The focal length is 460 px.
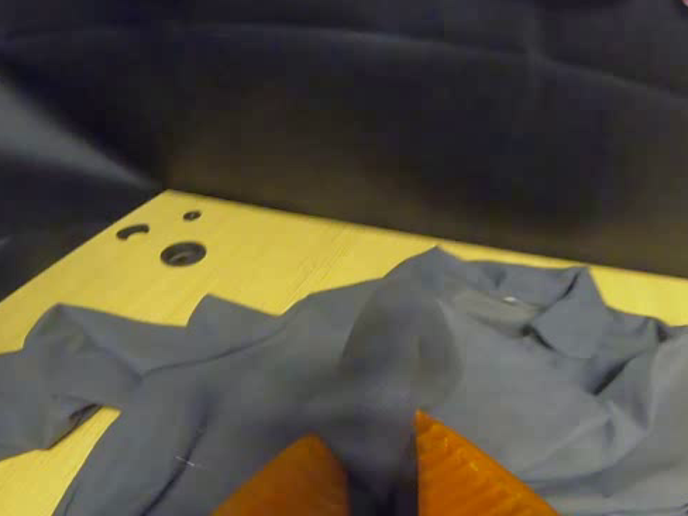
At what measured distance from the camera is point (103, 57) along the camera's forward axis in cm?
41.1

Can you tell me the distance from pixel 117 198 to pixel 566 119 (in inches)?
22.88

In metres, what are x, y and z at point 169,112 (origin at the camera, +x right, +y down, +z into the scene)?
(-0.199, -0.181, 0.458)

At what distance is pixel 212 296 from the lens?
401 millimetres

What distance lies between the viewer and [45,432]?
262 mm

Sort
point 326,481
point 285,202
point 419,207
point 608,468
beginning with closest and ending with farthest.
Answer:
1. point 326,481
2. point 608,468
3. point 419,207
4. point 285,202

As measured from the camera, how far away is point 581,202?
1.327 ft

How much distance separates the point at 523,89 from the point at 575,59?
0.179 ft

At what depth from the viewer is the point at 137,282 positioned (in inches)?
17.94

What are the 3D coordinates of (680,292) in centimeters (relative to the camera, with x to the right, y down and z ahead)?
(39.3, 5.6, 42.6)

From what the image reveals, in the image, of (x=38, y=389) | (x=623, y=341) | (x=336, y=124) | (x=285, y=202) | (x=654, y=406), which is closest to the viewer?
(x=654, y=406)

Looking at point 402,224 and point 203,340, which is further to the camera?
point 402,224

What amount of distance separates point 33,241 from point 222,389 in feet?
1.637

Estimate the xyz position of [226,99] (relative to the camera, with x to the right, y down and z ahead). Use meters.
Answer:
(-0.123, -0.180, 0.424)

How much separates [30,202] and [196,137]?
1.059 ft

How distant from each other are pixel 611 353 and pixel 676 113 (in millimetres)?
244

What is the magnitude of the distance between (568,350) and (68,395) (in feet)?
1.353

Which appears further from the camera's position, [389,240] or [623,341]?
[389,240]

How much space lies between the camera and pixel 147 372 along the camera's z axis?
312mm

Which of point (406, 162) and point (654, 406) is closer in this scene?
point (654, 406)

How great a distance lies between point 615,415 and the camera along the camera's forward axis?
23.4 cm

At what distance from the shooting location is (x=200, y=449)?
261 millimetres

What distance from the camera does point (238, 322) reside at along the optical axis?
382 millimetres
